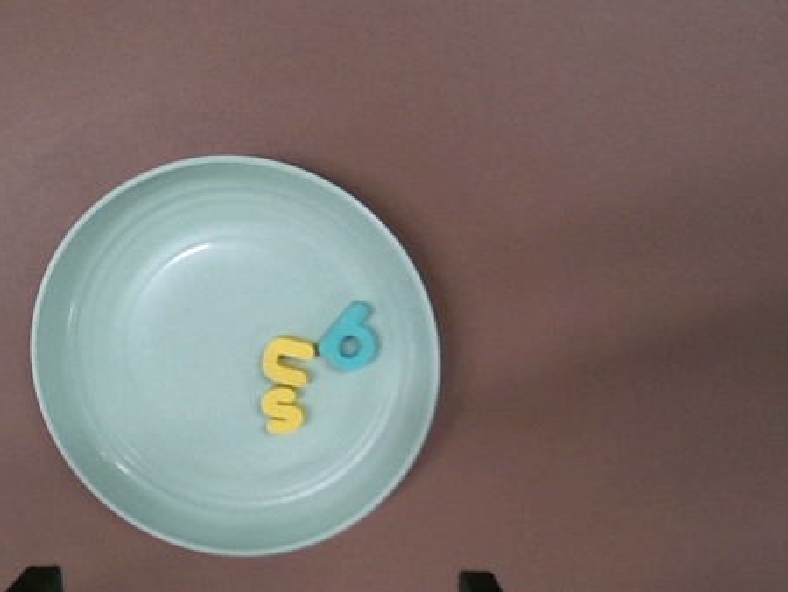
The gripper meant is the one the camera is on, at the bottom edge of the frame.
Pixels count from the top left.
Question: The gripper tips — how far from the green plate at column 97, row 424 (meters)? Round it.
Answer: 0.22 m

